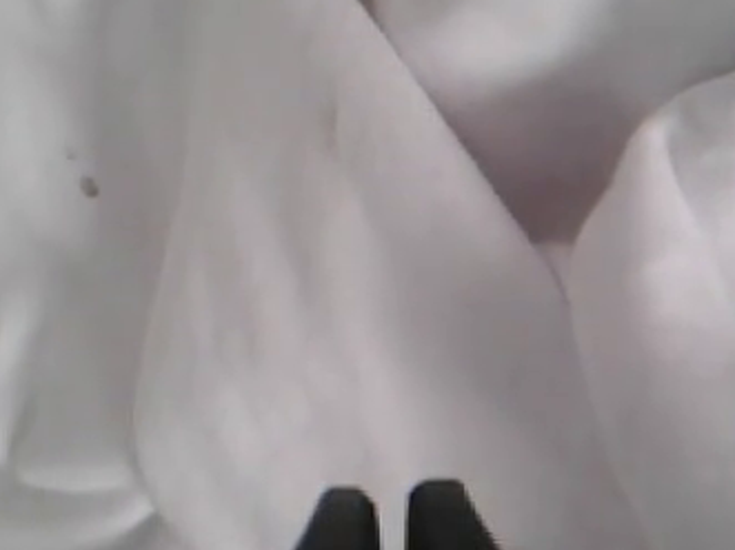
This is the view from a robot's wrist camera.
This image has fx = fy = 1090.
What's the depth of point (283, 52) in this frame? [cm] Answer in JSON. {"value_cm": 19}
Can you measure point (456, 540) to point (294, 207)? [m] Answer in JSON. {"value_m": 0.09}
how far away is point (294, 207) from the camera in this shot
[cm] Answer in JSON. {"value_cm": 18}
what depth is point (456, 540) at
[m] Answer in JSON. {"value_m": 0.10}
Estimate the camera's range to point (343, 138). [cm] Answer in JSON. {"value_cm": 18}
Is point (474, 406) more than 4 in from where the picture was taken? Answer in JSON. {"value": true}
